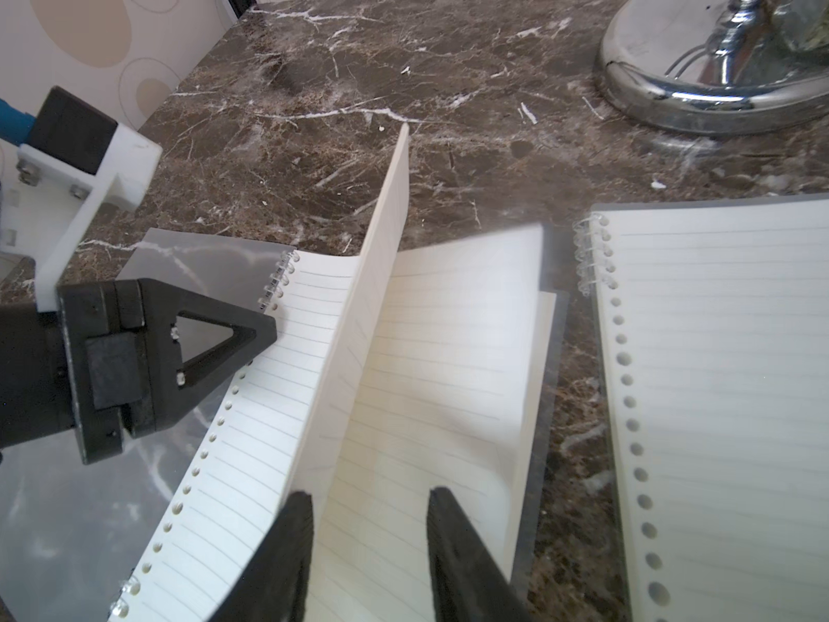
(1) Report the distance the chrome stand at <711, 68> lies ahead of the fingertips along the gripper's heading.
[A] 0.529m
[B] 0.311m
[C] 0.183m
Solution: [C]
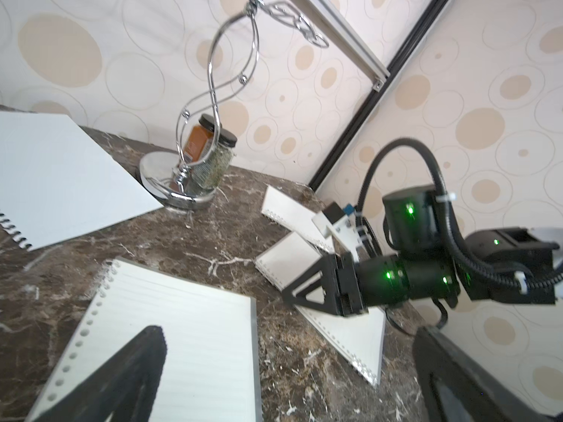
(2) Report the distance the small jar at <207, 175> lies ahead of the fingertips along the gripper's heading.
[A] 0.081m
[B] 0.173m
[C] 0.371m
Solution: [C]
